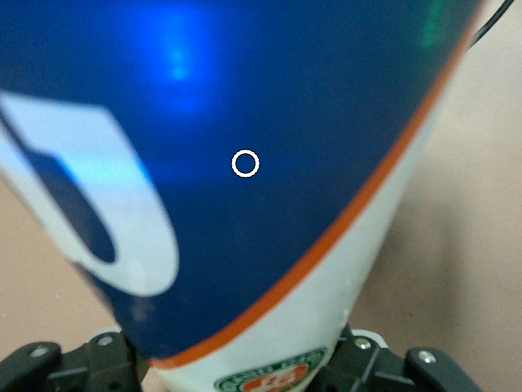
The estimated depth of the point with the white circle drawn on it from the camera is 7 cm.
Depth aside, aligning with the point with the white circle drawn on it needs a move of 1 cm right and 8 cm up.
